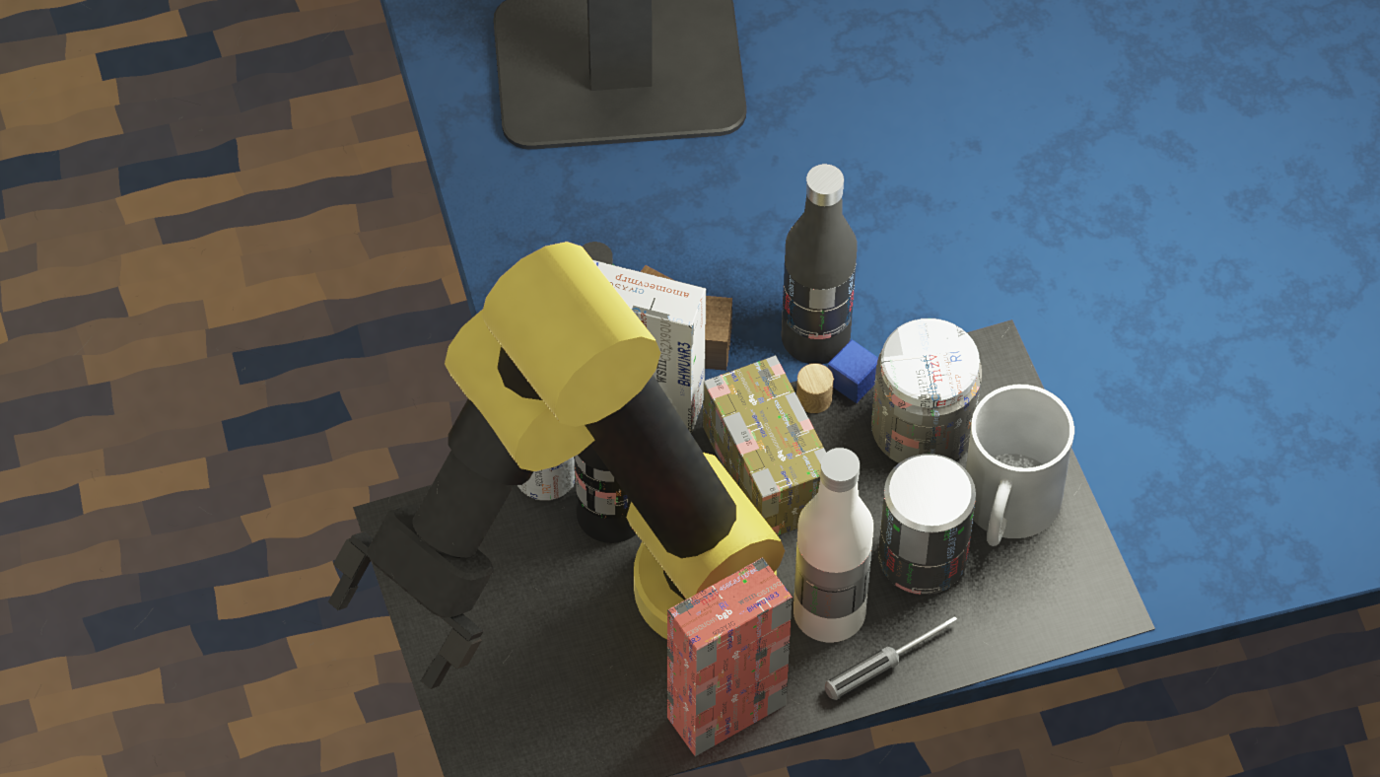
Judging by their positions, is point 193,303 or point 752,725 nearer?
point 752,725

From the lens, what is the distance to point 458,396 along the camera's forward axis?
4101mm

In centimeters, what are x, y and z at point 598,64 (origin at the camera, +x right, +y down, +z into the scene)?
(-8.1, -28.8, 336.5)

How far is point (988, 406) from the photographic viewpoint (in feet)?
10.220

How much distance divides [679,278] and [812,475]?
28.0cm

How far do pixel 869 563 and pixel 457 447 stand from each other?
423mm

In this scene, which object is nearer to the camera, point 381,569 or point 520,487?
point 381,569

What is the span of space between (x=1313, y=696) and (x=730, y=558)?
1113 mm

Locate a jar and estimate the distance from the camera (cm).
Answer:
[926,390], 310.4 cm

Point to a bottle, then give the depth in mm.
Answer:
(819, 272), 3134 mm

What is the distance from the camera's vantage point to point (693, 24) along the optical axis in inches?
135.33

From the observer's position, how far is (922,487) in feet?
10.022

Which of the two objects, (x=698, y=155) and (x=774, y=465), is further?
(x=698, y=155)

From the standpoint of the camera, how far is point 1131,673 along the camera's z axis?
12.864 ft

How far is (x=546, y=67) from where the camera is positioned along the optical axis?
341.0 cm

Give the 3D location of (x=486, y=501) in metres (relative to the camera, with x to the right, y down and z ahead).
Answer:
(-0.150, 0.083, 2.788)

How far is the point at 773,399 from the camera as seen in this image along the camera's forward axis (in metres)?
3.143

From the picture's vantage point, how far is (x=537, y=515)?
124.69 inches
